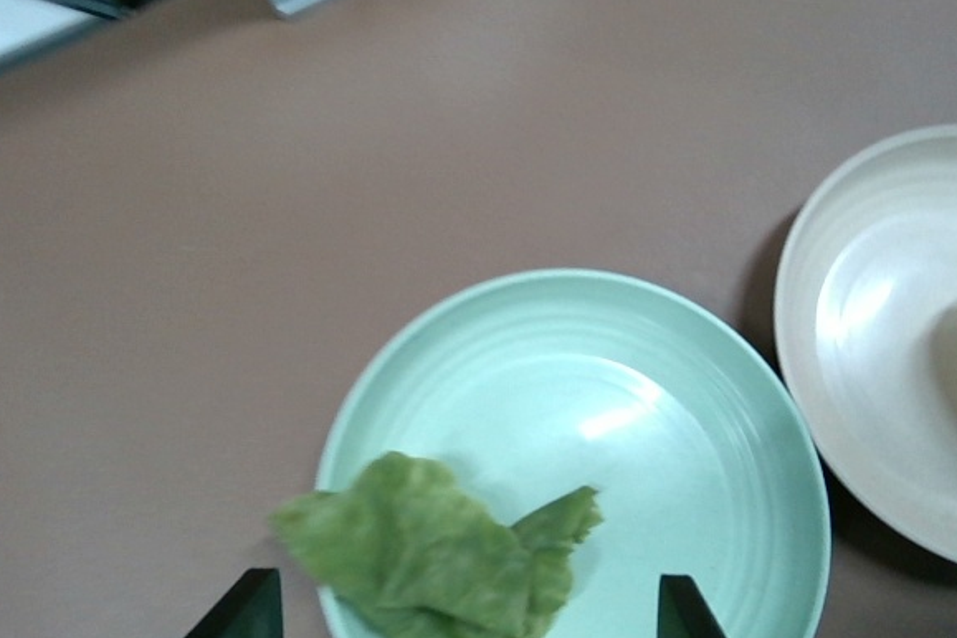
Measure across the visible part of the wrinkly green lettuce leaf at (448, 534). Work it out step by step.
Real span: about 9.2 cm
Opposite edges: (364, 471), (554, 614)
Span in the image = sqrt((554 - 364)^2 + (614 - 471)^2) = 238 px
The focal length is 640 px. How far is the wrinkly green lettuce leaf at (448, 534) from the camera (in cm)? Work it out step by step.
Distance = focal length * real span / span in the image = 640 * 9.2 / 238 = 24.7 cm
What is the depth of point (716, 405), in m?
0.272
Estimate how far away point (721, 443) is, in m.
0.272
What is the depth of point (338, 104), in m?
0.312
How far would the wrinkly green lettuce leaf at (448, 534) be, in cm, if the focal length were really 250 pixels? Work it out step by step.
Distance = focal length * real span / span in the image = 250 * 9.2 / 238 = 9.7 cm
